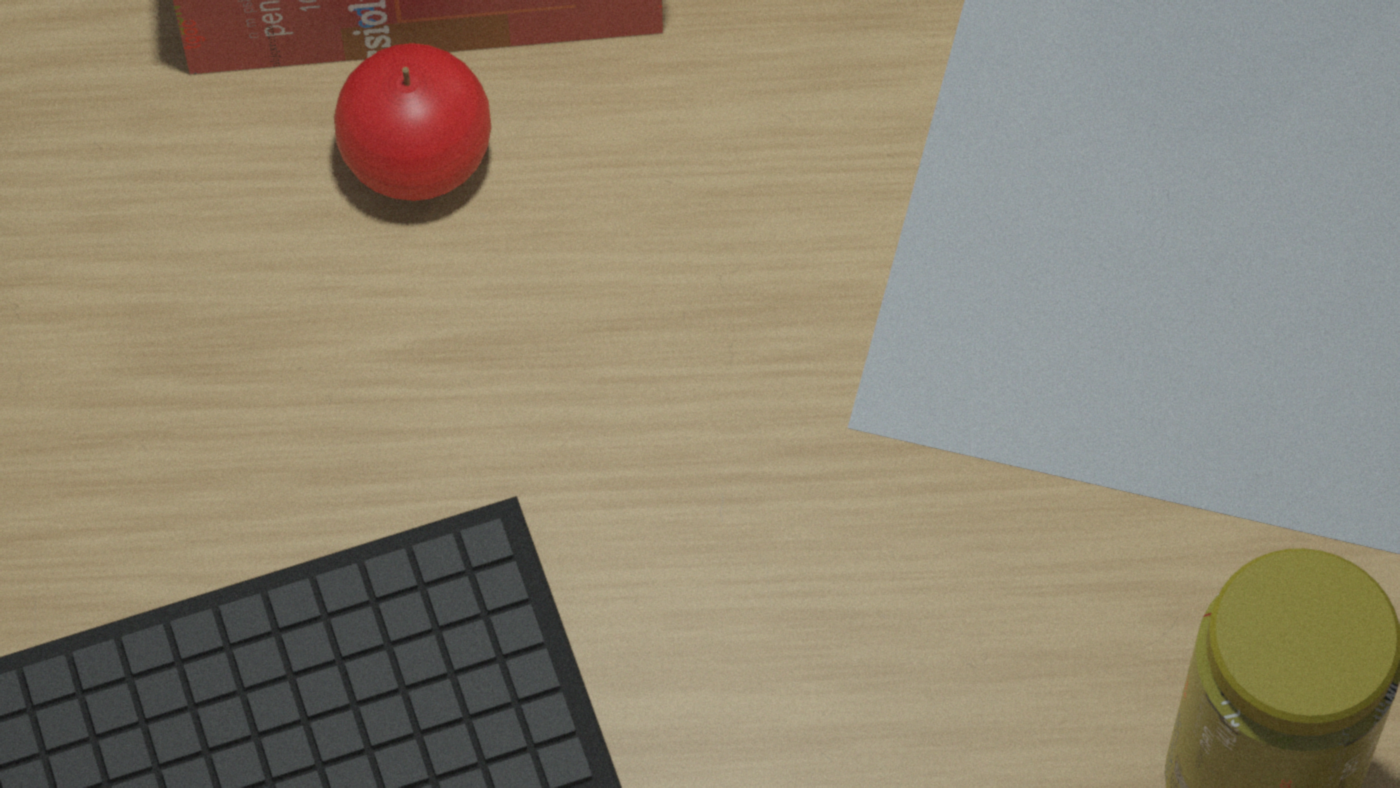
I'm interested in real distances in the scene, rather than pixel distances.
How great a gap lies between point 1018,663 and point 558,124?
11.72 inches

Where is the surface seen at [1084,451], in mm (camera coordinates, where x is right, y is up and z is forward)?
(149, -22, 1521)

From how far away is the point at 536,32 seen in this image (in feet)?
5.254

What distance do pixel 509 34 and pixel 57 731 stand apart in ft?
1.143

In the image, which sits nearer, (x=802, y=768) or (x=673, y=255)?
(x=802, y=768)

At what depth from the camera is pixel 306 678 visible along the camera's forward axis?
146.2 cm

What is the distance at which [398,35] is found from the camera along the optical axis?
1593 millimetres

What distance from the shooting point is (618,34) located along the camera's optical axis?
1.609 metres

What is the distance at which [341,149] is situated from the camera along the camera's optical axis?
5.086 feet

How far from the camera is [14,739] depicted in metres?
1.451

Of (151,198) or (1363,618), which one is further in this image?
(151,198)

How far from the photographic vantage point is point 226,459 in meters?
1.523

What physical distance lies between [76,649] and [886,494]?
31.4cm

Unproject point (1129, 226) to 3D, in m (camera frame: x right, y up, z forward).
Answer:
(0.172, 0.067, 1.567)

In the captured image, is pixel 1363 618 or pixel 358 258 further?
pixel 358 258

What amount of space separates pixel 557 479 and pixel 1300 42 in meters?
0.360

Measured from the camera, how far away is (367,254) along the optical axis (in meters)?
1.565
